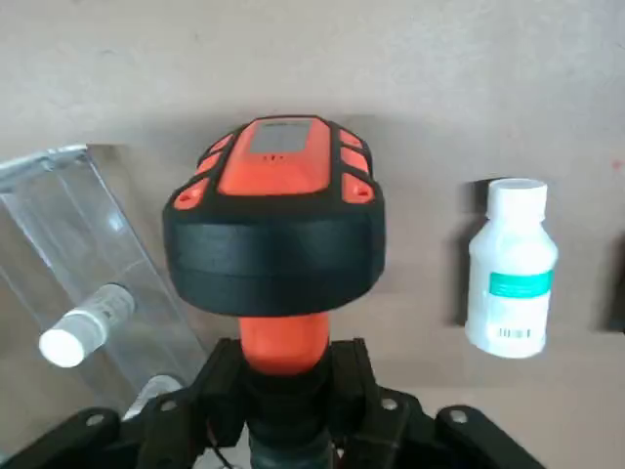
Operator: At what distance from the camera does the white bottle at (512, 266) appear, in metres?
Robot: 0.202 m
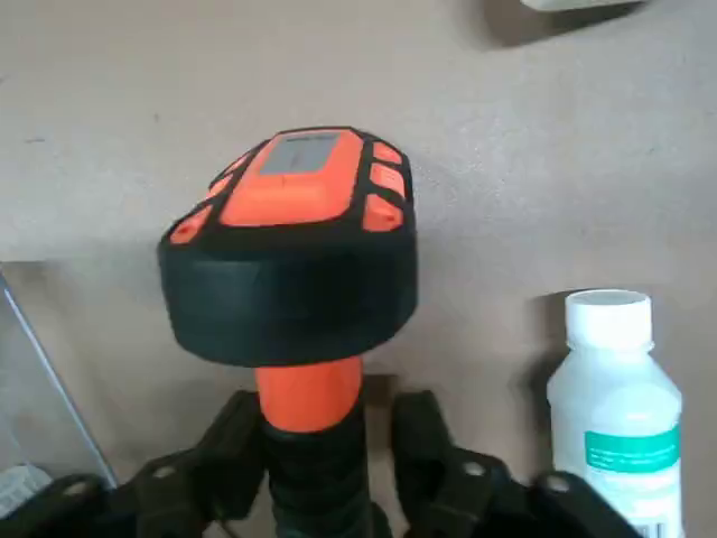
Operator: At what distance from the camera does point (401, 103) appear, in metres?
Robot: 0.178 m
